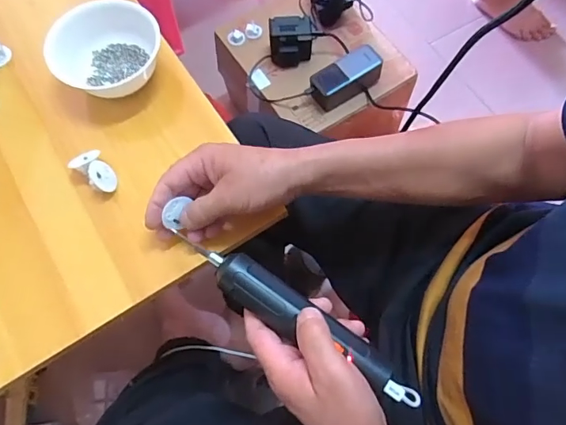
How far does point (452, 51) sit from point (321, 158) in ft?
3.038

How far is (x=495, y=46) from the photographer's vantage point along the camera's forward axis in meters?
1.093

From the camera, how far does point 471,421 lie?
34.8 cm

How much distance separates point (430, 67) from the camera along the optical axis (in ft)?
3.648

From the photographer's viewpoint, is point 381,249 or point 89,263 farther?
point 381,249

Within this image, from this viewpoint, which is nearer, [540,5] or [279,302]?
[279,302]

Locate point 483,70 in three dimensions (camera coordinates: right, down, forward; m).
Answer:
(0.513, -0.361, 1.102)

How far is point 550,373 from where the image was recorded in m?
0.279

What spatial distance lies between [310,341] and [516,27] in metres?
1.125

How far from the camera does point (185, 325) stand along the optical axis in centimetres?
77.2

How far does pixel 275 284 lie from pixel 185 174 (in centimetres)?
12.5

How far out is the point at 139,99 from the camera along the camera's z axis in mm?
502

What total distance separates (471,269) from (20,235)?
439 millimetres

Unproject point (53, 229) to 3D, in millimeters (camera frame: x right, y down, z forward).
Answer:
(-227, 17, 459)

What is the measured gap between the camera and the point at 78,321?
1.377ft

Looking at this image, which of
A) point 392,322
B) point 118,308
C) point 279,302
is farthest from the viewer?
point 392,322

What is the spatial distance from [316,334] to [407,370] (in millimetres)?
158

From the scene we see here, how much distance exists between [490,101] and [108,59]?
961mm

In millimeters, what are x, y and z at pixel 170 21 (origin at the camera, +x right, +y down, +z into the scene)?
(-260, -447, 1058)

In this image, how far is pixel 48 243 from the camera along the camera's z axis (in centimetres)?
45.3

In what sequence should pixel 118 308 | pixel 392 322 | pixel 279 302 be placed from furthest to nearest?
pixel 392 322
pixel 118 308
pixel 279 302

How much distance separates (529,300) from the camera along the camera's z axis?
12.21 inches

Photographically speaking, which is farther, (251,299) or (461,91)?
(461,91)
